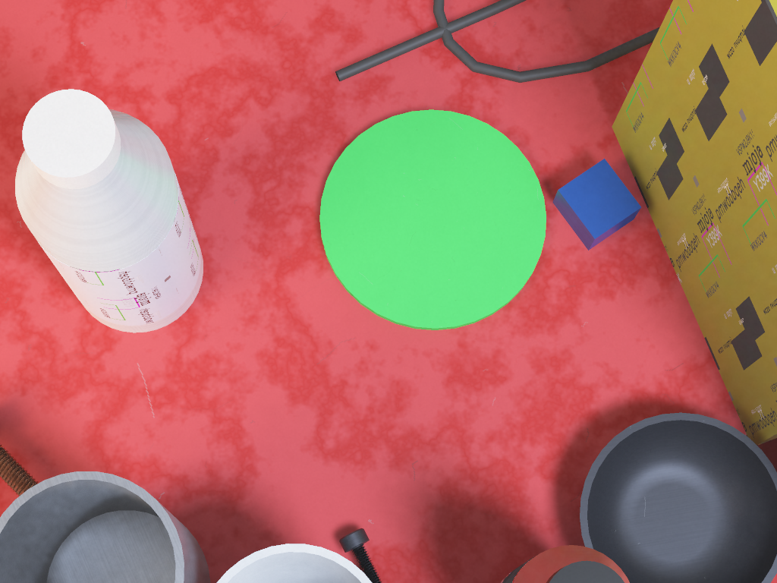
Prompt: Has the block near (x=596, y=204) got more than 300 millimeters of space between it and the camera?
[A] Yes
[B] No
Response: A

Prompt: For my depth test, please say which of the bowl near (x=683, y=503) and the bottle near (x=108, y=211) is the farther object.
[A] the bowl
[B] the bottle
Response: A

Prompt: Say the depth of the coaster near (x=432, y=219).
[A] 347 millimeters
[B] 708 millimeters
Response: B

